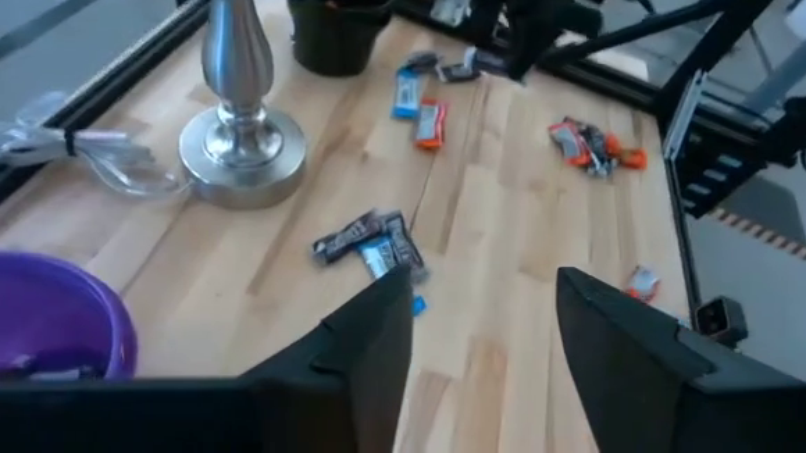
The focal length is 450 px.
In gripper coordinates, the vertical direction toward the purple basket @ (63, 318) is down.
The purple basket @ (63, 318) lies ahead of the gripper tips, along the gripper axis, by 17.7 centimetres.
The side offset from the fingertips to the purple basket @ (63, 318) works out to 28.7 centimetres left.
